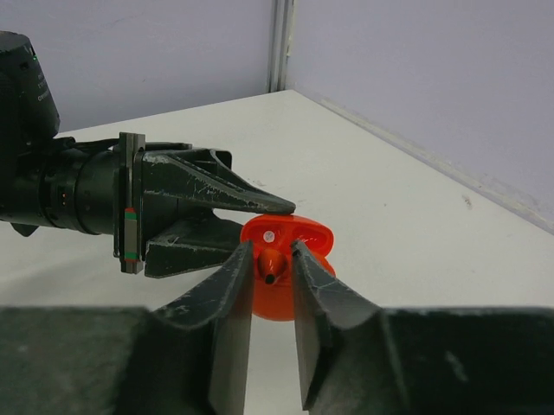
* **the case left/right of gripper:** right
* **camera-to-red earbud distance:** 161 mm
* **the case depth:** 170 mm
